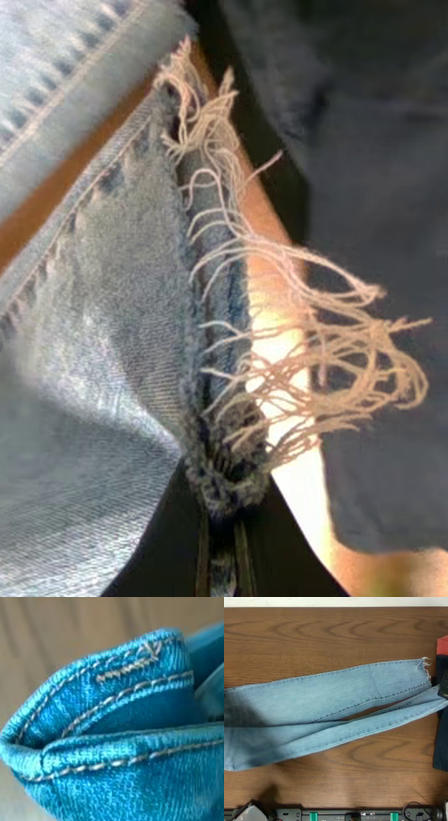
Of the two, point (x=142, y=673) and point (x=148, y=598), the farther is point (x=148, y=598).
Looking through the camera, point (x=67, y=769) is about 7 cm away.
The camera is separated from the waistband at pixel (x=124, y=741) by 7 cm.
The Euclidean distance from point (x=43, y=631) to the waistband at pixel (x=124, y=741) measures 26 cm.
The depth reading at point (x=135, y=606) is 32 cm.
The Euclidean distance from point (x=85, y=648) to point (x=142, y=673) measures 24 cm.
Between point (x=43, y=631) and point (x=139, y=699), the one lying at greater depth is point (x=43, y=631).
